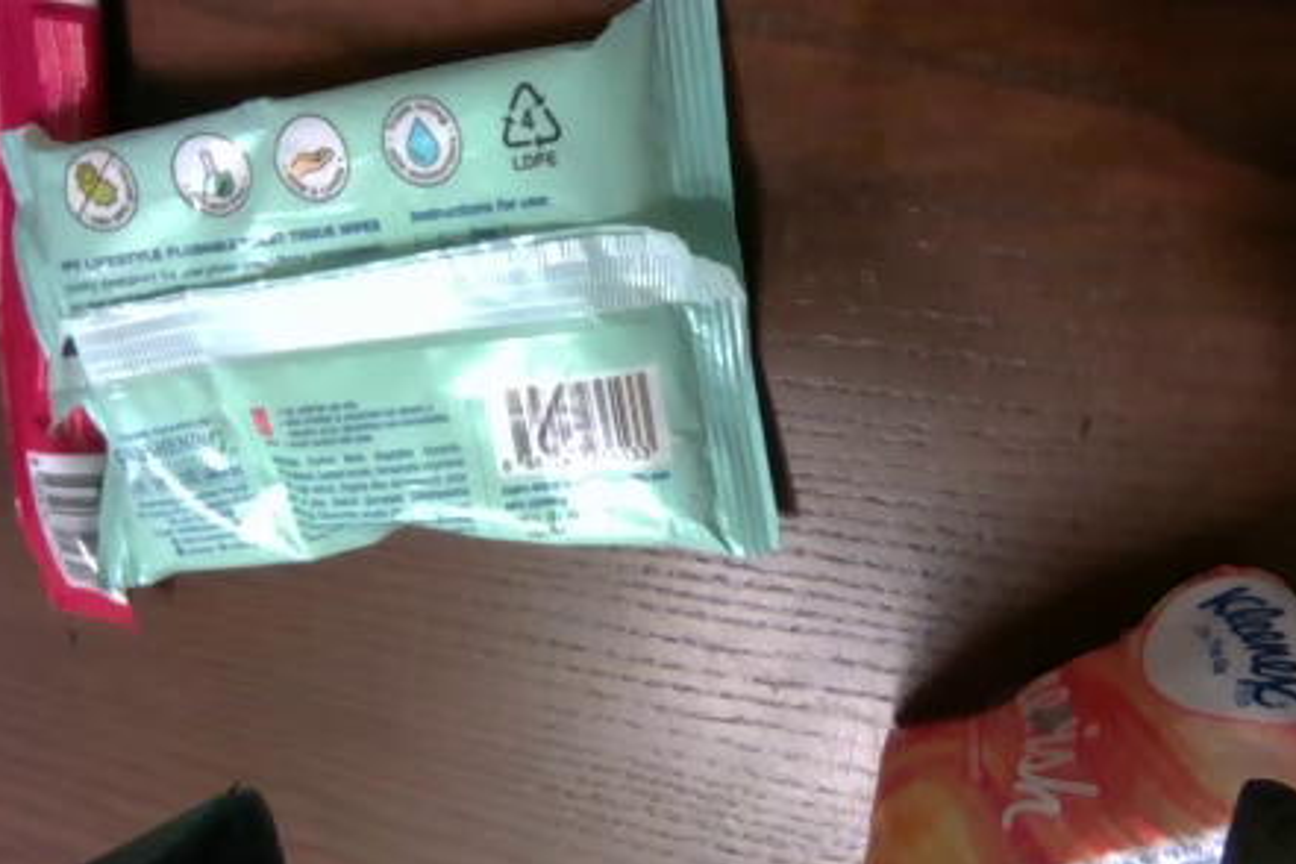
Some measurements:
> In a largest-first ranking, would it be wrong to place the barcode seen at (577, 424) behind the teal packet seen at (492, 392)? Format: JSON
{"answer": "no"}
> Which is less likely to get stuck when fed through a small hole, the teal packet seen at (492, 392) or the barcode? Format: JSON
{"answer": "the barcode"}
